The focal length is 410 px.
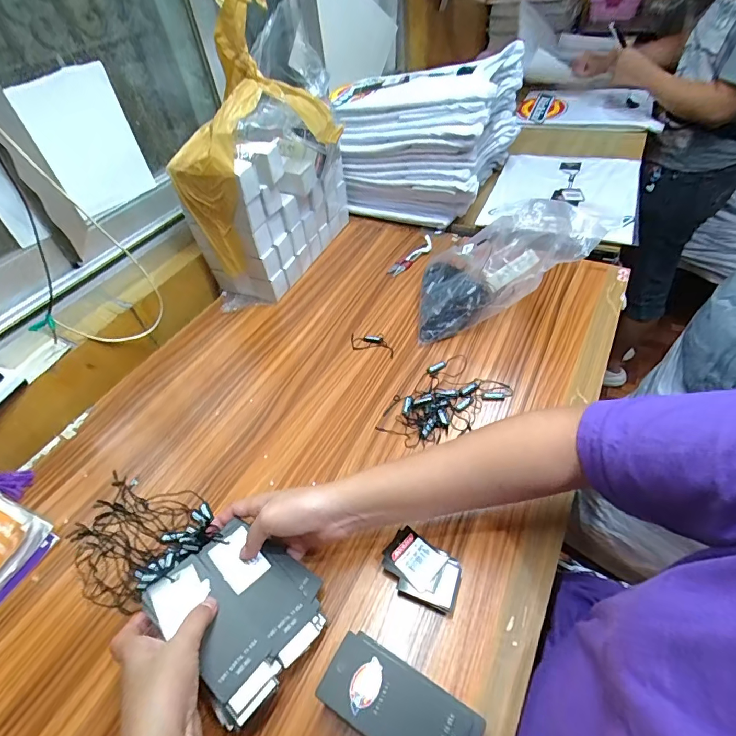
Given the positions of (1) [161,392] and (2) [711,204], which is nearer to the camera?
(1) [161,392]

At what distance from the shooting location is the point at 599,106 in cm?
110.7

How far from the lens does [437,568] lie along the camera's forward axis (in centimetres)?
38.6

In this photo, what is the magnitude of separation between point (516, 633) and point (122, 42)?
1.012 metres

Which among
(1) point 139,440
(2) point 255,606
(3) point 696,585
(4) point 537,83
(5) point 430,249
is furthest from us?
(4) point 537,83

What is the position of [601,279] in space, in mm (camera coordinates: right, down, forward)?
(375, -141, 664)

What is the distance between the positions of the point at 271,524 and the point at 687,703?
11.32 inches

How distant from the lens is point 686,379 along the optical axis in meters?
0.735

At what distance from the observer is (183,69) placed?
2.309 ft

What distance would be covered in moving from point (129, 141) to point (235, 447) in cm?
48.9

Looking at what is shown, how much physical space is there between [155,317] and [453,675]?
0.620m

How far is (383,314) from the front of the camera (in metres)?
0.660

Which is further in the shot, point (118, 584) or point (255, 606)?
point (118, 584)

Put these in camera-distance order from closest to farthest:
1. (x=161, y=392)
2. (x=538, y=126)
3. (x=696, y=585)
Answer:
(x=696, y=585), (x=161, y=392), (x=538, y=126)

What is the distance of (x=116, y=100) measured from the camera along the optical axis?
0.587m

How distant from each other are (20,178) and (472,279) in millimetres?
603

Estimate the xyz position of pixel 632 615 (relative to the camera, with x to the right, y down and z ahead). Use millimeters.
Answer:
(160, 150, 250)

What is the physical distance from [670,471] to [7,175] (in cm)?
73.6

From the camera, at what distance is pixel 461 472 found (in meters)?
0.354

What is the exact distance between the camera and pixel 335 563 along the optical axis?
0.416 metres

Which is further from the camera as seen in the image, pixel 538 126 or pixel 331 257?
pixel 538 126

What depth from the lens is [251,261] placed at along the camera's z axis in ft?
2.144

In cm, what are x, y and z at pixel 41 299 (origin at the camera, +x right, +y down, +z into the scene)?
(-41.1, -8.6, 52.1)
